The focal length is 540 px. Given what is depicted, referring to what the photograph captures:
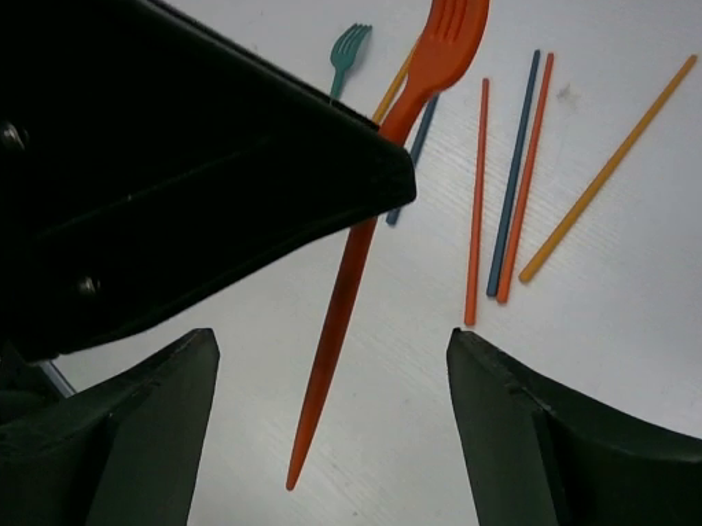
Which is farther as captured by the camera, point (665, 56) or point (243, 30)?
point (243, 30)

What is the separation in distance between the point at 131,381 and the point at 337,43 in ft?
1.343

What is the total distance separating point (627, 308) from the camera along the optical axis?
35.1 centimetres

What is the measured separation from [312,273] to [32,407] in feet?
0.931

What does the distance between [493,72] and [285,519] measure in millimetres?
371

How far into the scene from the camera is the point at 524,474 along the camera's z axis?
0.291 feet

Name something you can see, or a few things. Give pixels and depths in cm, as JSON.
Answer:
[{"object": "teal fork", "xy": [348, 48], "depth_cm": 45.3}]

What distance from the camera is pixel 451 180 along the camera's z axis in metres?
0.407

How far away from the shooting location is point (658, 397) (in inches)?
13.20

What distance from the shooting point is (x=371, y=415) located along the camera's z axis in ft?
1.290

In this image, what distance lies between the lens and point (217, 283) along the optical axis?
10.9 centimetres

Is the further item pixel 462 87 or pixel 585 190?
pixel 462 87

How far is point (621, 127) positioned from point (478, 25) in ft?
1.015

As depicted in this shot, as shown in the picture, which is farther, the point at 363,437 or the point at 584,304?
the point at 363,437

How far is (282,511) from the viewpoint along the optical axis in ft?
1.318

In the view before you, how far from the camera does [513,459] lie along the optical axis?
3.71 inches

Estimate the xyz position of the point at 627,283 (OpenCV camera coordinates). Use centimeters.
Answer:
(17.8, 1.3, 35.4)

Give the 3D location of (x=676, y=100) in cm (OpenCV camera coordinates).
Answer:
(21.6, -10.8, 36.5)
